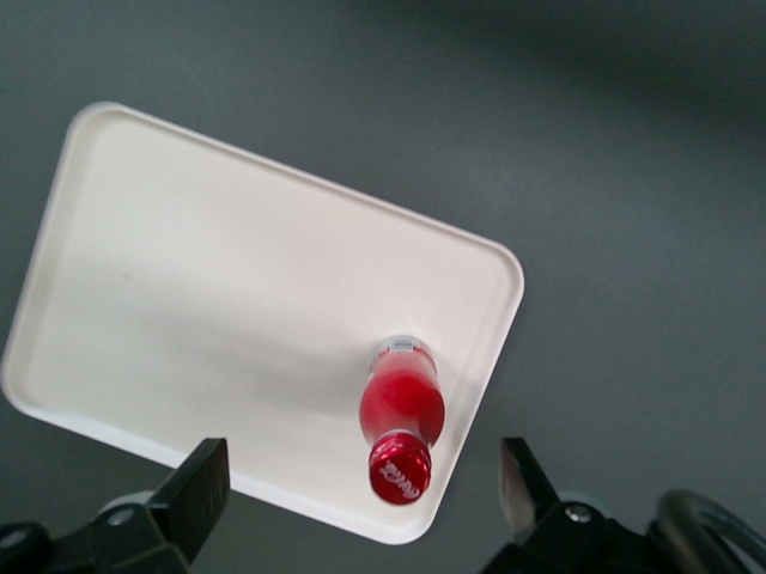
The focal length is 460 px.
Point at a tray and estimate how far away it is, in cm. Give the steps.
Position in the image: (180, 311)
Edges: (35, 246), (476, 407)
Apparent span = sqrt((476 - 35)**2 + (407 - 246)**2) = 469 px
Real span ~ 37.9 cm
Depth = focal length * real span / apparent span = 460 * 37.9 / 469 = 37.2 cm
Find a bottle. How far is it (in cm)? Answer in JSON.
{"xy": [402, 419], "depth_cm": 23.0}
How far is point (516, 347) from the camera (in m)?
0.374
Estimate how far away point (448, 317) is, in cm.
37.1
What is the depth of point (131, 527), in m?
0.095
